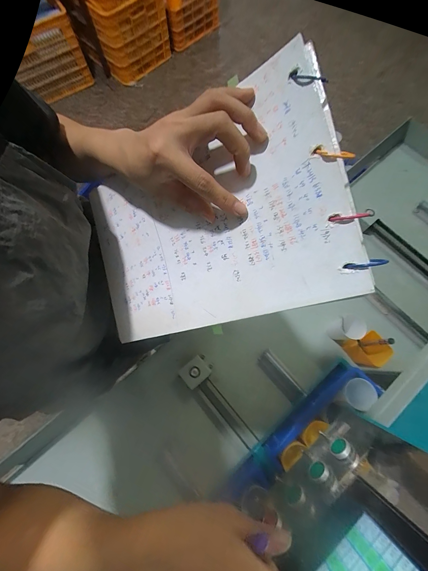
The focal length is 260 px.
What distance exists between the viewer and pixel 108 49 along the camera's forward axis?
1.517 m

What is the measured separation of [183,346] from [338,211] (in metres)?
0.609

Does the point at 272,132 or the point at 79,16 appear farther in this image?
the point at 79,16

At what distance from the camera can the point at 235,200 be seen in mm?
225

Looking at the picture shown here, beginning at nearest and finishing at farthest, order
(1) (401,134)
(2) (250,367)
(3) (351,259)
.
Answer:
(3) (351,259) < (2) (250,367) < (1) (401,134)

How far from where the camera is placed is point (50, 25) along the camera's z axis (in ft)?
4.600

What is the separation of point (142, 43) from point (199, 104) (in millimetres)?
1758

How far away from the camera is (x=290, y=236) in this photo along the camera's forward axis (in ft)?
0.701

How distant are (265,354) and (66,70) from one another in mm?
1988

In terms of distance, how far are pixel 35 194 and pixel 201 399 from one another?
24.37 inches

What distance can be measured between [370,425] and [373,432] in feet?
0.034

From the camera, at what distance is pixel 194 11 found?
1.368 m

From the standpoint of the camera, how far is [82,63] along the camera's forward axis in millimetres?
1520

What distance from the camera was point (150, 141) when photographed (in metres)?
0.209

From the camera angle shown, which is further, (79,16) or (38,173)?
(79,16)

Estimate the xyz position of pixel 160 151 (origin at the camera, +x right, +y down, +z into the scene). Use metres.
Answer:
(-0.043, -0.108, 0.205)

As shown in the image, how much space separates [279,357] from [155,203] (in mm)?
567

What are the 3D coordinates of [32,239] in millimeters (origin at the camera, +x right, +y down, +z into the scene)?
(-150, -38, 211)

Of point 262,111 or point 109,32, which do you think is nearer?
point 262,111

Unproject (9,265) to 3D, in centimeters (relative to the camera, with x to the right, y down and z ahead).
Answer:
(-15.9, -1.6, 19.9)

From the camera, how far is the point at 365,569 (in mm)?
236

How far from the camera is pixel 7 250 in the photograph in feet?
0.643

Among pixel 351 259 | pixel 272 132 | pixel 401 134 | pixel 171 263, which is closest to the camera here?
pixel 351 259
